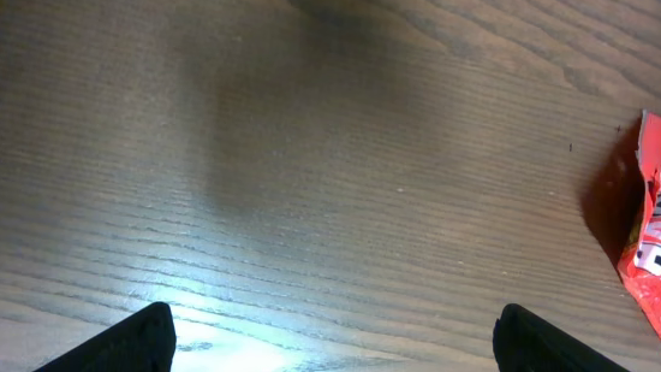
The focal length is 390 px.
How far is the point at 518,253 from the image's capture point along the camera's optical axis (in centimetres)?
24.0

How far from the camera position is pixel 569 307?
24.9 centimetres

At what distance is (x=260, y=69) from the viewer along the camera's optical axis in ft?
0.677

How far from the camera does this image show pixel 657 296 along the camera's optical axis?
0.797 ft

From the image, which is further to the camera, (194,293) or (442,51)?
(442,51)

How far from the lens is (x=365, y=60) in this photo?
217 mm

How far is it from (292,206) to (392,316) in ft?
0.283

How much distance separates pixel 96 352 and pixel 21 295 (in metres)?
0.160

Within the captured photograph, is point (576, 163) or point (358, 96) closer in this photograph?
point (358, 96)

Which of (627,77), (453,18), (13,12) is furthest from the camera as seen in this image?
(627,77)

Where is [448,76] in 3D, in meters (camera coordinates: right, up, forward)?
(0.069, 0.064, 0.228)

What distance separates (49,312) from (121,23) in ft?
0.481

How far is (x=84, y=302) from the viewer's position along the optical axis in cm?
19.3

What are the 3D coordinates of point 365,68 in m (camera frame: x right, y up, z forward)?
(0.020, 0.066, 0.218)

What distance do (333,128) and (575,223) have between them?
0.168m

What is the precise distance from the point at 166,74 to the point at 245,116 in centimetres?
4.4

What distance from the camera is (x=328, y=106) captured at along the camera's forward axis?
0.214m

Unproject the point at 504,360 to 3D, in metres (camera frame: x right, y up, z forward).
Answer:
(0.041, -0.041, 0.090)

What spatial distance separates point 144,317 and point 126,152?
0.131m

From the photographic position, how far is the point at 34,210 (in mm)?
187

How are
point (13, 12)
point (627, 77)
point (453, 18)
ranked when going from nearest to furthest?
point (13, 12) < point (453, 18) < point (627, 77)

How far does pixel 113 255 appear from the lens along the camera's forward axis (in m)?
0.195
